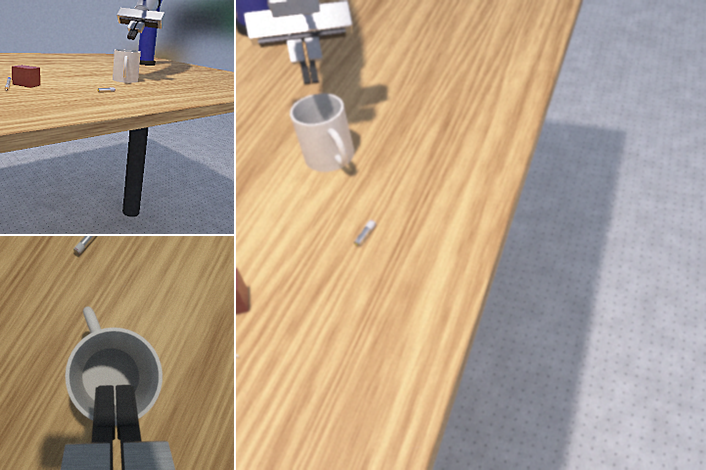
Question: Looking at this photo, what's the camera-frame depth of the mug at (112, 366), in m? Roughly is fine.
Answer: Approx. 0.23 m

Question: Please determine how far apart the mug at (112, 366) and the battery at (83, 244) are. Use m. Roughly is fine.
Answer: Approx. 0.17 m

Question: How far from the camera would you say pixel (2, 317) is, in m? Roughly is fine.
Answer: Approx. 0.23 m

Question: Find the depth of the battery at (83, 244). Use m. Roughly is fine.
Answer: Approx. 0.25 m

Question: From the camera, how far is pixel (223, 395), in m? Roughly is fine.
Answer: Approx. 0.24 m

